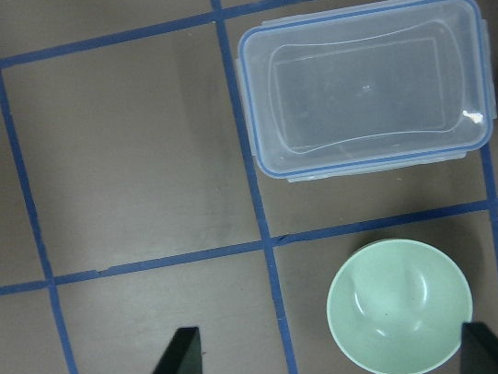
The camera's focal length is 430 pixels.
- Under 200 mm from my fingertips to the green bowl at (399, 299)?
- no
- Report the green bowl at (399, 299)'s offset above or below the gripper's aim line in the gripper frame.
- 102 mm down
